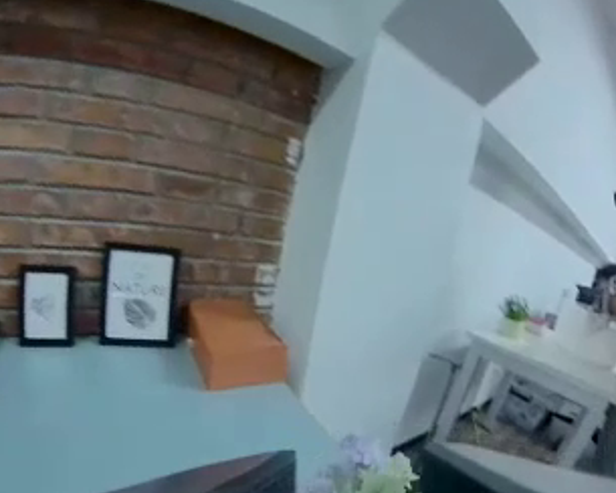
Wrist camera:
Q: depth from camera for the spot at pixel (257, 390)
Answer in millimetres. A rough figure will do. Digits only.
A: 503
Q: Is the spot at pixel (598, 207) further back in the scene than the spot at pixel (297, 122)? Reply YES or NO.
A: YES.
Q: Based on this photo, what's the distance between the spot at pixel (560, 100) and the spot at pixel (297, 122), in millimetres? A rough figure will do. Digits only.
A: 1227
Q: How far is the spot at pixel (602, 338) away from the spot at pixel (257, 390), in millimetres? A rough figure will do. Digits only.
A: 1298
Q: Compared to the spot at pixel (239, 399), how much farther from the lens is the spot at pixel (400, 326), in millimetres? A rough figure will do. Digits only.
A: 290
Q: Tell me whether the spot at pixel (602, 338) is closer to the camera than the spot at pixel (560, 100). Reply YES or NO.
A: YES.
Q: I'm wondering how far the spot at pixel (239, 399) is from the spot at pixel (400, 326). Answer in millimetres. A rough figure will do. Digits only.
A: 471
